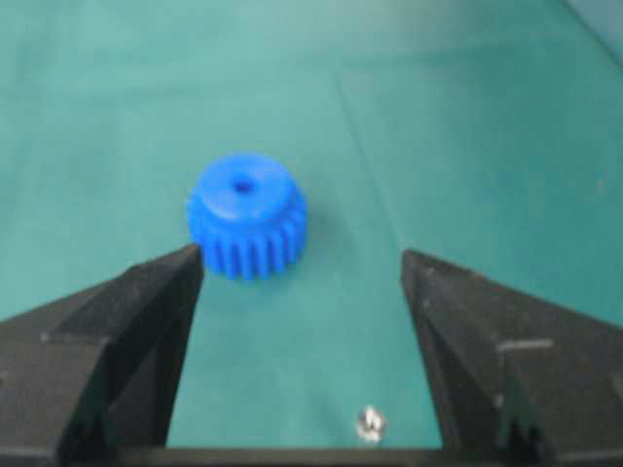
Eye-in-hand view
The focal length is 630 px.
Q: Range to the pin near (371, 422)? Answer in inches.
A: About 11.3 inches.
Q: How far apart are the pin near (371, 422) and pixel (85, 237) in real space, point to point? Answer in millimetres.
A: About 195 millimetres.
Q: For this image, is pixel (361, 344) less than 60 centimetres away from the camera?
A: Yes.
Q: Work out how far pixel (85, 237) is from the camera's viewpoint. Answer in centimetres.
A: About 36.4 centimetres.
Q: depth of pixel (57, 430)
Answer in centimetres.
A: About 8.0 centimetres.
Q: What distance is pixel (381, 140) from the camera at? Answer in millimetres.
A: About 421 millimetres.
